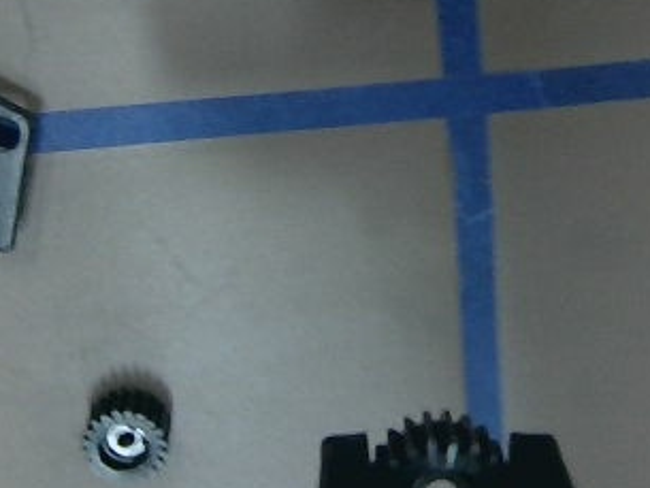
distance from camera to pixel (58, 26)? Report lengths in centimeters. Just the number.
20.8
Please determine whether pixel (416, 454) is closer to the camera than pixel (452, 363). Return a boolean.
true
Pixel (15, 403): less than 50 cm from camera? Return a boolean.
true
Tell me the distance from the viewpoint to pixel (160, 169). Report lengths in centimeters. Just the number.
22.0
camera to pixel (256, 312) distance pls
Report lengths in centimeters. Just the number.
23.0
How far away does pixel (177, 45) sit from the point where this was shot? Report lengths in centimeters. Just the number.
21.0
